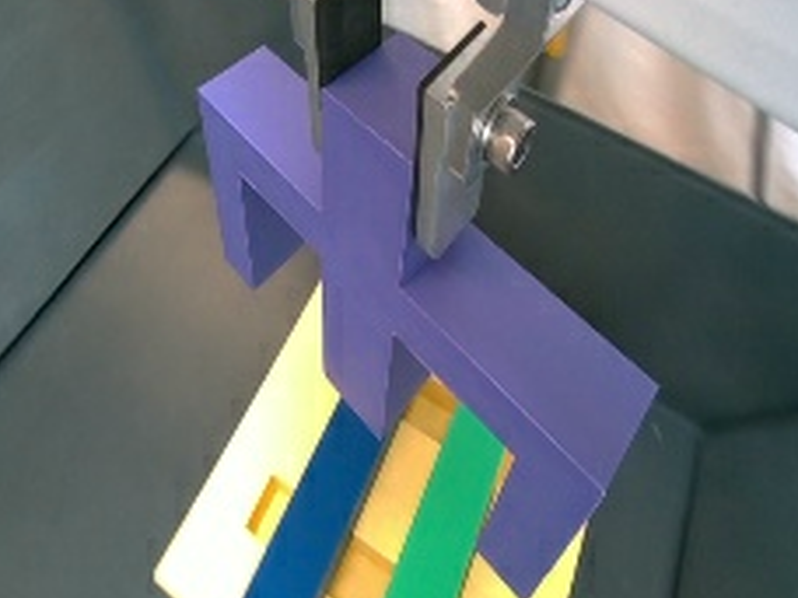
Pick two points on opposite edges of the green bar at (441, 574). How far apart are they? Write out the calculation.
True size ≈ 3.7 cm
Opposite edges: (402, 561), (465, 582)
Size in pixels = √((465 − 402)² + (582 − 561)²) = 66 px
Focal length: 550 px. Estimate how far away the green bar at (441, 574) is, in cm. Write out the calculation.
Depth = focal length × true size / size in pixels = 550 × 3.7 / 66 = 30.8 cm
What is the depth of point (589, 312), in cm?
45.2
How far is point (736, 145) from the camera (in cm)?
38.1
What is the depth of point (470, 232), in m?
0.158
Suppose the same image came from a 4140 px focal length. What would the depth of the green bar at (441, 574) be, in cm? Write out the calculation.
Depth = focal length × true size / size in pixels = 4140 × 3.7 / 66 = 232.1 cm
